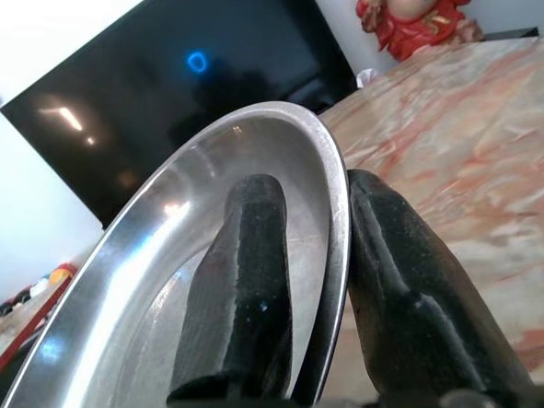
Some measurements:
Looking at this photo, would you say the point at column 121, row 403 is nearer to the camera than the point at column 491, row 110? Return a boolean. true
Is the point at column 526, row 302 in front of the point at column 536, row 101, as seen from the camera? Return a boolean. true
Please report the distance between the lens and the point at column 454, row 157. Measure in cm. 39.0 centimeters
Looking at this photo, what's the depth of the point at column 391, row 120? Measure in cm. 60.2 centimeters
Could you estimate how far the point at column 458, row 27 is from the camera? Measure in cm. 113.3 centimeters
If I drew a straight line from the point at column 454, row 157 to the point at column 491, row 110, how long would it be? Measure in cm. 9.6 centimeters
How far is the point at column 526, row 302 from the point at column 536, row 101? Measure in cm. 28.0 centimeters
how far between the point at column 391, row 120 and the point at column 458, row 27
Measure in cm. 77.1 centimeters
